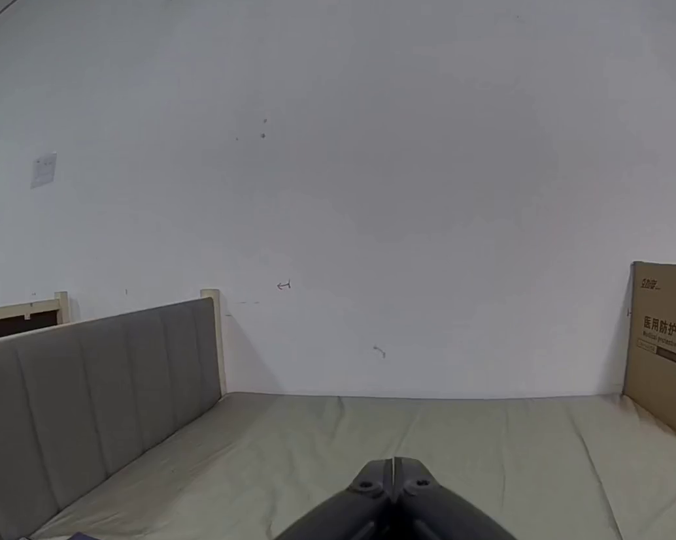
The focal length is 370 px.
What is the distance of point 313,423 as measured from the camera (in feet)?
3.308

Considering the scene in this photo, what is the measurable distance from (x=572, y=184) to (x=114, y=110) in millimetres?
1910

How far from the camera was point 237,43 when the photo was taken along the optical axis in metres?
1.328

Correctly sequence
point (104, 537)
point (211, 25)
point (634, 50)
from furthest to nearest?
point (211, 25)
point (634, 50)
point (104, 537)

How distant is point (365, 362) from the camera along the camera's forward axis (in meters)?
1.234

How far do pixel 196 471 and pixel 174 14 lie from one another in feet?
6.047

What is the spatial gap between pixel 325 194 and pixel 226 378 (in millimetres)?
762

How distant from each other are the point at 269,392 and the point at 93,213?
3.659 ft

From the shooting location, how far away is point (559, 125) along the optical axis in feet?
3.608

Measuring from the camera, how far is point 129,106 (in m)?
1.424

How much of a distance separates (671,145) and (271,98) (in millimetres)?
1541

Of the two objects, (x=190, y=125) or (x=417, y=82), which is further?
(x=190, y=125)

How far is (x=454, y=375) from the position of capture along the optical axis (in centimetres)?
117.6

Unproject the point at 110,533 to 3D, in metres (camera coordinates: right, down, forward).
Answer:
(-0.430, 0.447, 0.478)

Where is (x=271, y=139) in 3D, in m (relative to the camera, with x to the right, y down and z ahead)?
(-0.246, -0.471, 1.292)

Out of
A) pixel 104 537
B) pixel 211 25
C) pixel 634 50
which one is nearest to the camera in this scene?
pixel 104 537

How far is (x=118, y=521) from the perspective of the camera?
51.7 cm

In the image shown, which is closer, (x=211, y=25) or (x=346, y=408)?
(x=346, y=408)

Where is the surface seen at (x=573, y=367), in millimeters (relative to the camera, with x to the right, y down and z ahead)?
(819, 334, 1094)

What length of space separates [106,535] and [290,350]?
34.41 inches

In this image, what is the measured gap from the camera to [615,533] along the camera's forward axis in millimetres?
395

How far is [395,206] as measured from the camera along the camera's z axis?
3.978 feet

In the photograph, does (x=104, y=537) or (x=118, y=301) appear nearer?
(x=104, y=537)
